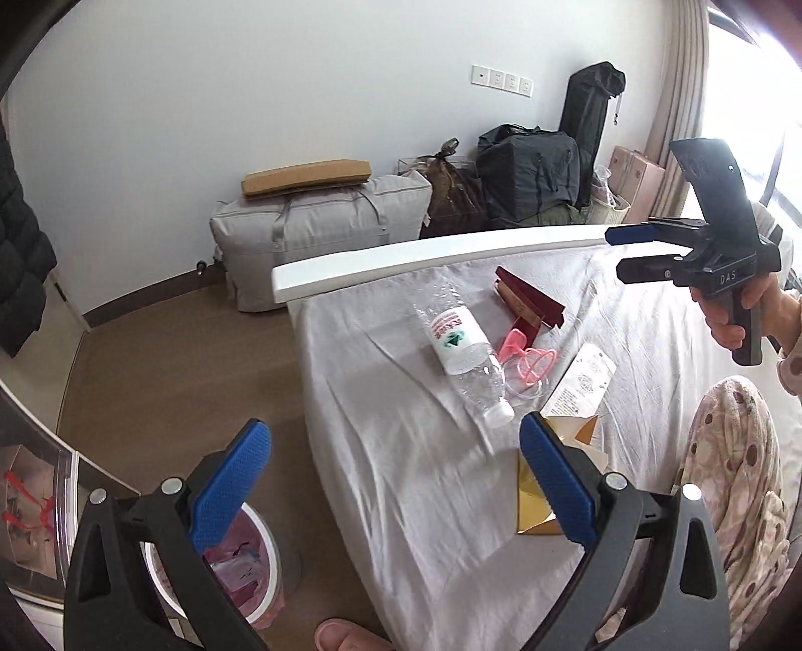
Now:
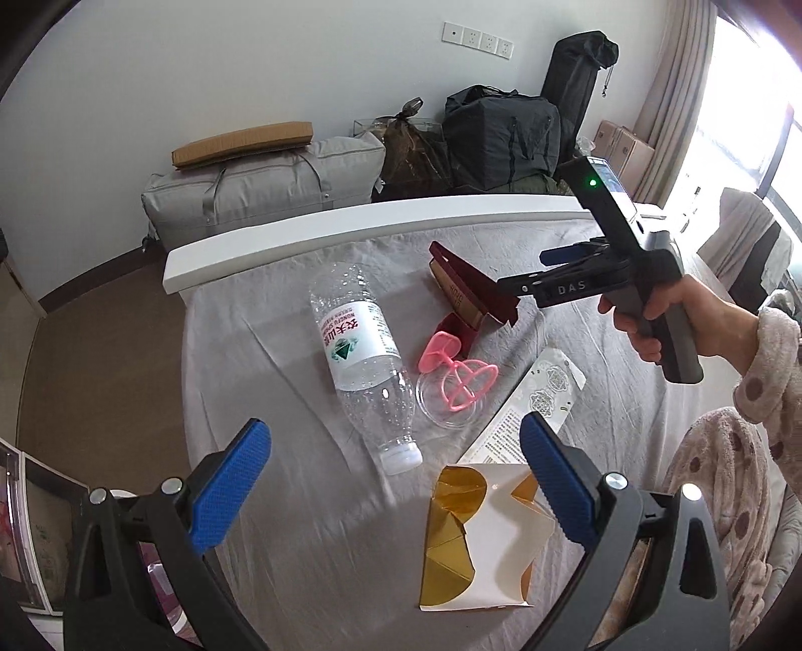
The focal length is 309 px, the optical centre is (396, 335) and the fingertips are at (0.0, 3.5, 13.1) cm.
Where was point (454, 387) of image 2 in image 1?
[526, 370]
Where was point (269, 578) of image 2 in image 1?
[399, 522]
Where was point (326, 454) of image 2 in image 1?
[440, 420]
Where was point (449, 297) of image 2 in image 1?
[512, 308]
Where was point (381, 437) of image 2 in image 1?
[484, 401]
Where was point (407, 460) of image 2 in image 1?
[506, 413]
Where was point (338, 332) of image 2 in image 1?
[448, 328]
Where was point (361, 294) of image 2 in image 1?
[457, 302]
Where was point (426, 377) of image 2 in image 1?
[504, 364]
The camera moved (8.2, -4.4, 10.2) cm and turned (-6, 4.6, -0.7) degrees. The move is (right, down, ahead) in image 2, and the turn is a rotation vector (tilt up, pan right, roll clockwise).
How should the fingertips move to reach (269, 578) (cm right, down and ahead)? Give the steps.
In image 1: (399, 522)
Lens distortion: too large to triangulate
Depth ≈ 17.6 cm
Right of the camera ≈ -10.3 cm
Down from the camera ≈ 19.7 cm
From the fingertips = (right, down, depth) - fingertips = (-10.3, 19.7, 17.6) - (0.0, 3.5, 13.1) = (-10.3, 16.2, 4.5) cm
Would closing now pinch that exact spot? no
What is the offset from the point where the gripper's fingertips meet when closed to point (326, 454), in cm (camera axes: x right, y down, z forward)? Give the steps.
In image 1: (440, 420)
Lens distortion: too large to triangulate
Depth ≈ 25.0 cm
Right of the camera ≈ -6.1 cm
Down from the camera ≈ 10.4 cm
From the fingertips = (right, down, depth) - fingertips = (-6.1, 10.4, 25.0) - (0.0, 3.5, 13.1) = (-6.1, 6.9, 11.9) cm
Would closing now pinch that exact spot? no
